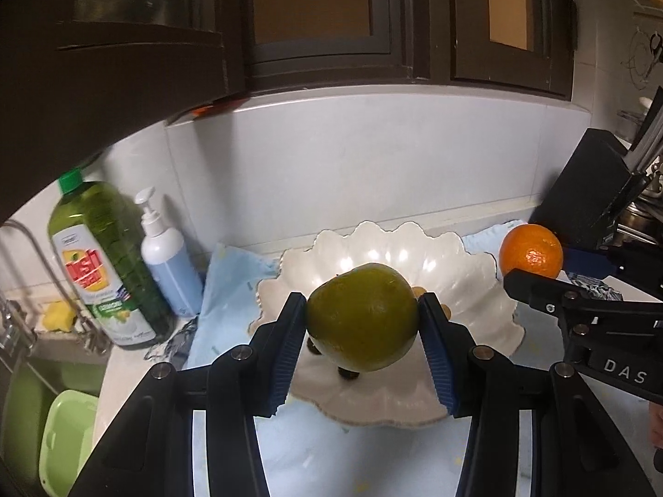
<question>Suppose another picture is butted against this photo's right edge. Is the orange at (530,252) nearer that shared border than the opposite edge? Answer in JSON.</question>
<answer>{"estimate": "yes"}</answer>
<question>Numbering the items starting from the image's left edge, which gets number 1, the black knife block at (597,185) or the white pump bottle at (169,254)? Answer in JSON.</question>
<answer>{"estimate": "the white pump bottle"}</answer>
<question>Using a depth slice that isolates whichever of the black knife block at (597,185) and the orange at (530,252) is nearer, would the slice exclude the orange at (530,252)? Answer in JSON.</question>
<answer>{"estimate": "no"}</answer>
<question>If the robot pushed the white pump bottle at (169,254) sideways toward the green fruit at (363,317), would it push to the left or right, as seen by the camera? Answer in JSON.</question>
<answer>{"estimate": "right"}</answer>
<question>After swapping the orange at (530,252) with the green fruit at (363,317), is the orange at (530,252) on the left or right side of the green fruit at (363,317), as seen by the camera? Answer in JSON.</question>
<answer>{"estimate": "left"}</answer>
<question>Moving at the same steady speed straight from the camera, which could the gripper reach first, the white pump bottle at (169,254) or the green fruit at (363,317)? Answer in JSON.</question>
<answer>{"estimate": "the green fruit"}</answer>
